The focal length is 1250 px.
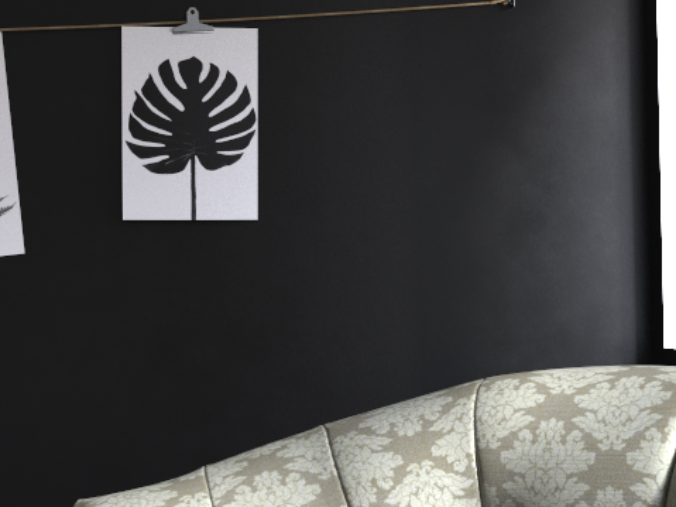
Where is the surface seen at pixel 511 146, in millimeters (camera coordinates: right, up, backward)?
(534, 327, -3909)

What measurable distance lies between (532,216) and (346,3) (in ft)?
2.82

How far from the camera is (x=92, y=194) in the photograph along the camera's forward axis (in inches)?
148

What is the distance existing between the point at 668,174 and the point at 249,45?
1.33m

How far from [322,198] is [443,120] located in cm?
44

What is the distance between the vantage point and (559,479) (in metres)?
1.88

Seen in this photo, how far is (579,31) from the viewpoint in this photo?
3948 mm

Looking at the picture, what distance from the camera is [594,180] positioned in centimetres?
394

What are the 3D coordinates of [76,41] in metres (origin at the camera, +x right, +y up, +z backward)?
(-0.77, 0.62, -3.77)

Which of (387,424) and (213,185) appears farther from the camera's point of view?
(213,185)

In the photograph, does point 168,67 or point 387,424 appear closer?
point 387,424

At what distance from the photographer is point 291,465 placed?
2059 mm

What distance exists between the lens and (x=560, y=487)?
1.87 m

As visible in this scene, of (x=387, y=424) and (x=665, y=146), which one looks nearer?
(x=387, y=424)

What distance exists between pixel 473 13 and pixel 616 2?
45 cm

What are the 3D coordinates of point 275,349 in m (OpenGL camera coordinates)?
(-0.19, -0.29, -3.80)

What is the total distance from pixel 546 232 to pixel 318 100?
0.81 metres

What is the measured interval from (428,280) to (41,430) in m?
1.26

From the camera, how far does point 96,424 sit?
372 cm

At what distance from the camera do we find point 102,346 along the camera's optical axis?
3.73m

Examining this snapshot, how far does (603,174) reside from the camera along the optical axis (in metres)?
3.94
